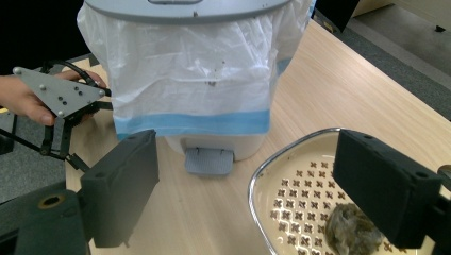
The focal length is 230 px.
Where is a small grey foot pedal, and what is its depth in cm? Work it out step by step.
Location: (209, 160)
Edge pixels: (185, 161), (232, 161)
Size in the image = 232 − 185 = 47 px
Physical size ≈ 6.7 cm
Distance from the camera = focal length × physical size ÷ size in the image = 230 × 6.7 ÷ 47 = 32.8 cm
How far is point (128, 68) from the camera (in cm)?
18.3
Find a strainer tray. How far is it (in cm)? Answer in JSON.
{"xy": [297, 211], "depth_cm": 21.2}
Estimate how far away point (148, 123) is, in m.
0.21
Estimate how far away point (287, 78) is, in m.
0.47
